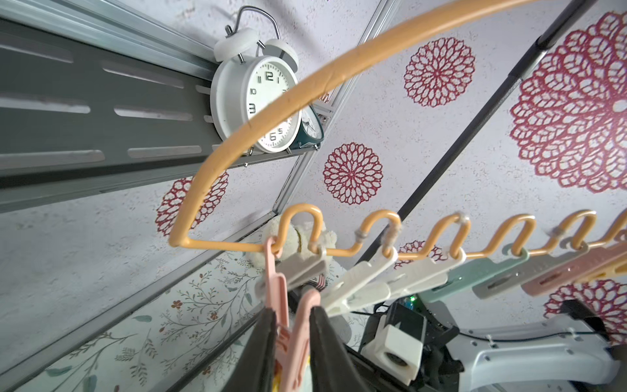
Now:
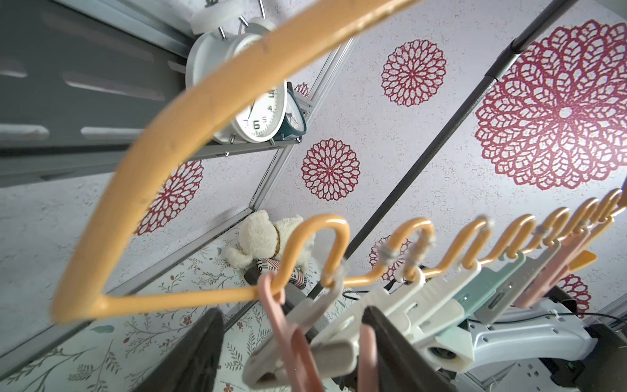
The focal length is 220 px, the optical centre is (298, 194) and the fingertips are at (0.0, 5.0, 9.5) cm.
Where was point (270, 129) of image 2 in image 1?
[286, 139]
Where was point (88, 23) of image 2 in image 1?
[132, 63]
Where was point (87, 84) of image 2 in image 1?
[132, 111]
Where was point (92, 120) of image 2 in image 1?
[137, 143]
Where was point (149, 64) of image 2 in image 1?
[181, 90]
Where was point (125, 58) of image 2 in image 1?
[161, 88]
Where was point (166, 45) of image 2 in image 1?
[193, 72]
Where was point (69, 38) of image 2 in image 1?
[120, 77]
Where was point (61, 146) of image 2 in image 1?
[113, 165]
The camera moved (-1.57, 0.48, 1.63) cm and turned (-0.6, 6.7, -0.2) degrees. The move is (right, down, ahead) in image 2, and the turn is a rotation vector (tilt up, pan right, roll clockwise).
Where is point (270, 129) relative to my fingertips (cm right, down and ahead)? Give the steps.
In image 1: (286, 139)
Lens distortion: small
With the camera's turn undone = (286, 139) rotated by (0.6, -6.7, 0.2) degrees = (260, 136)
Shift in x = 260 - 270 = -10 px
Pixels from centre = 260 - 298 = -38 px
Depth = (focal length · move right - pixels from centre · move ahead) / shift = (220 · (-1.57) - (-38) · 1.63) / (-10) = (-345.4 - (-61.94)) / (-10) = -283.46 / (-10) = 28.3 cm
Right of the camera ≈ -3.6 cm
Down from the camera ≈ -7.8 cm
Offset = (right, down, depth) - fingertips = (-3.6, -7.8, 28.3) - (0.0, 5.0, 9.5) = (-3.6, -12.8, 18.8) cm
Between the fingers? no
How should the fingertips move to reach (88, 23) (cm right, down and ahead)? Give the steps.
In image 1: (132, 63)
Lens distortion: small
With the camera's turn undone = (132, 63) rotated by (0.6, -6.7, 0.2) degrees = (87, 45)
Shift in y = 45 - 23 = 22 px
Pixels from centre = 45 - 194 = -149 px
Depth = (focal length · move down - pixels from centre · move ahead) / shift = (220 · 0.48 - (-149) · 1.63) / 22 = (105.6 - (-242.87)) / 22 = 348.47 / 22 = 15.8 cm
Right of the camera ≈ -15.2 cm
Down from the camera ≈ -11.6 cm
Offset = (right, down, depth) - fingertips = (-15.2, -11.6, 15.8) - (0.0, 5.0, 9.5) = (-15.2, -16.6, 6.3) cm
Between the fingers? no
